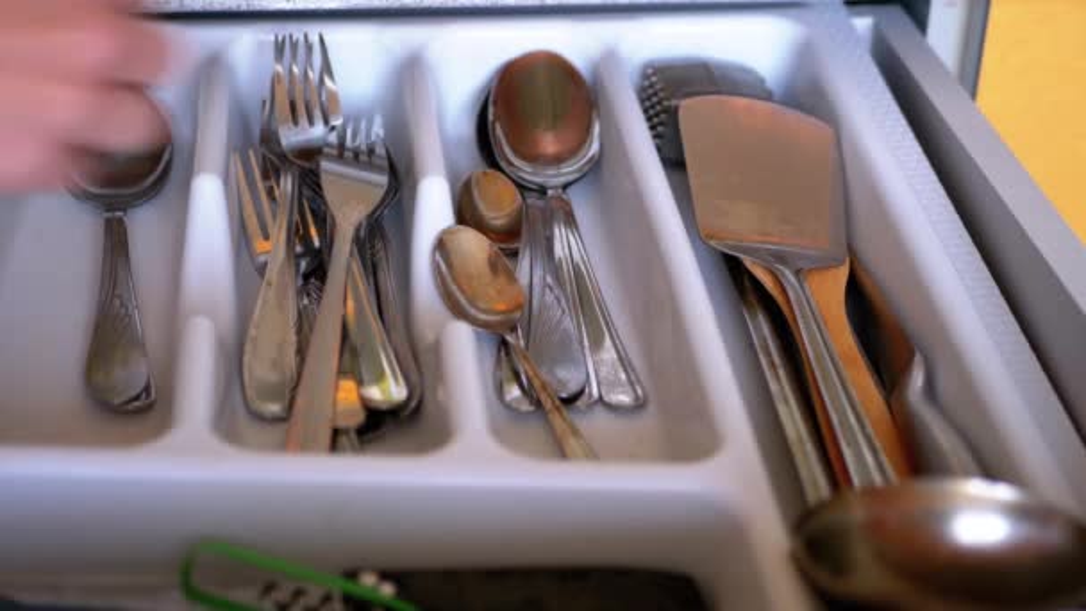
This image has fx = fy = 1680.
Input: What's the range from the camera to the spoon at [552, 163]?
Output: 92.1 cm.
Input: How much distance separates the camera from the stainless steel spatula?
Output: 86.1 cm.
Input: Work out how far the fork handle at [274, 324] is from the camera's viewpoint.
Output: 82.3 cm.
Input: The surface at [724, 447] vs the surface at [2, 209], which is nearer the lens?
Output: The surface at [724, 447].
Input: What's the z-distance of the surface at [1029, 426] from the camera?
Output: 75.8 cm.
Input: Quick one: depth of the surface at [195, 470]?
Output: 73.0 cm.
